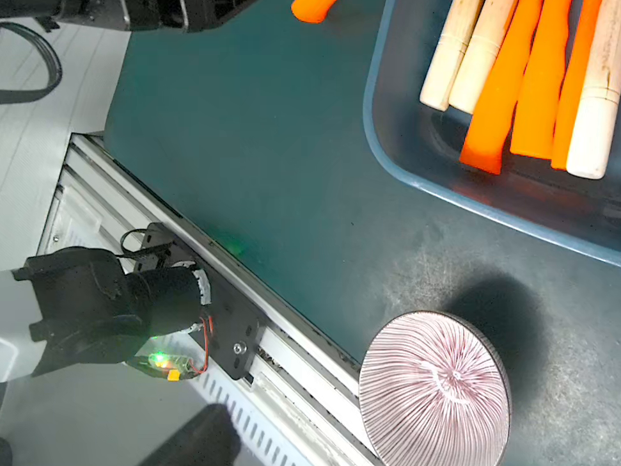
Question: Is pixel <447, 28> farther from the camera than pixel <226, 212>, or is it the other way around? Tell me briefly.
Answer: It would be pixel <226, 212>.

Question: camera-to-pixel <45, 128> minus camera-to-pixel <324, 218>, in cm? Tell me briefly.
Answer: Pixel <45, 128> sits 24.5 centimetres further back.

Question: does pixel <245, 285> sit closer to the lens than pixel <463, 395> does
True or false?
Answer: False.

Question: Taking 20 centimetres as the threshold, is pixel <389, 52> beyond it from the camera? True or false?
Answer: True.

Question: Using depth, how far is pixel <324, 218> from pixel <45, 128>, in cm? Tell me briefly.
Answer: Roughly 43.9 centimetres in a straight line.

